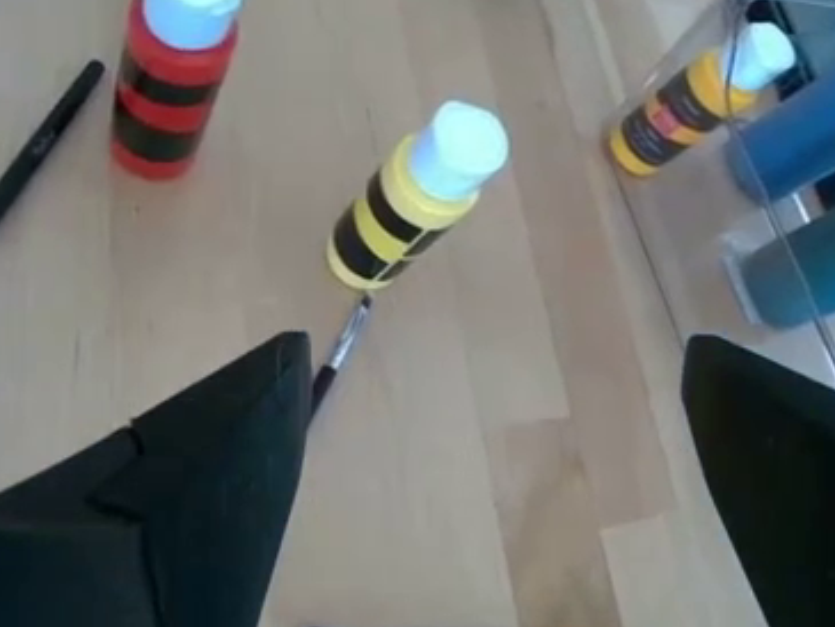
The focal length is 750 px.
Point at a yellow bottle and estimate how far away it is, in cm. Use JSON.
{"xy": [685, 108], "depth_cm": 36.4}
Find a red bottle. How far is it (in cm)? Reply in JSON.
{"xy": [181, 30], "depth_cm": 22.0}
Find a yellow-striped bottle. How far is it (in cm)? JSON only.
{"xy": [426, 184], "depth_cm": 24.4}
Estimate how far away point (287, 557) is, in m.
0.25
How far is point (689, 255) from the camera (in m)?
0.41
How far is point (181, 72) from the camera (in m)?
0.23
